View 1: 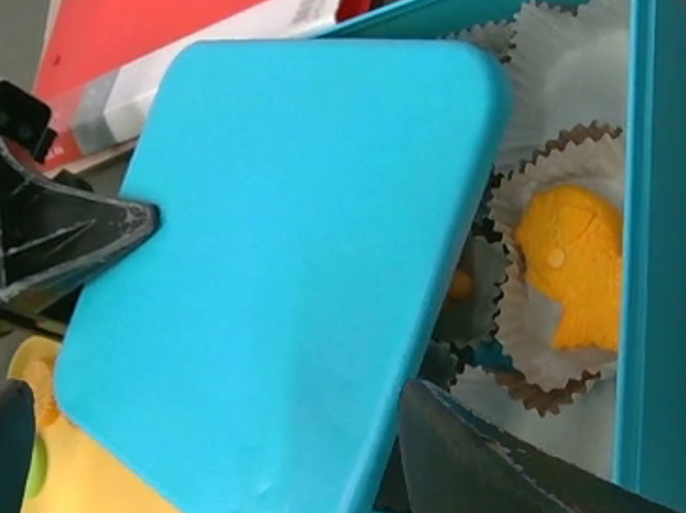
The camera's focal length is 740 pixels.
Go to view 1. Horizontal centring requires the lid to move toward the right.
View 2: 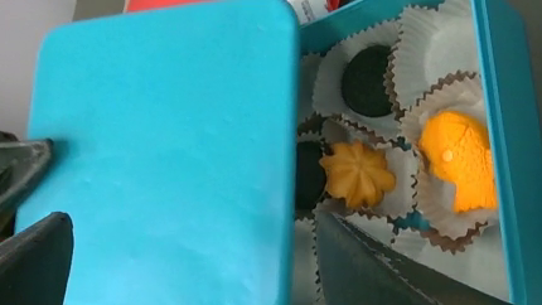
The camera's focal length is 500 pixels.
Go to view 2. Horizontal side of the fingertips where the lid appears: left
